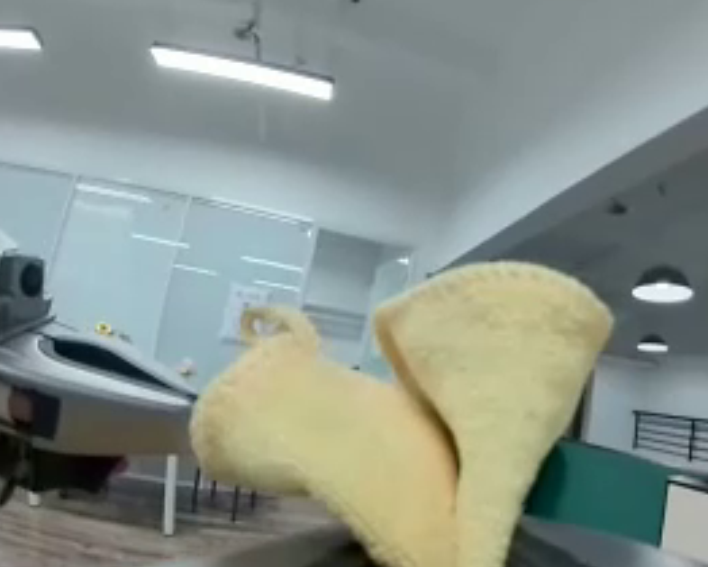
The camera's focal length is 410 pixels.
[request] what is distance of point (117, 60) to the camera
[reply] 3346 millimetres
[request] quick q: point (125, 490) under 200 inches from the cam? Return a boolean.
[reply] true
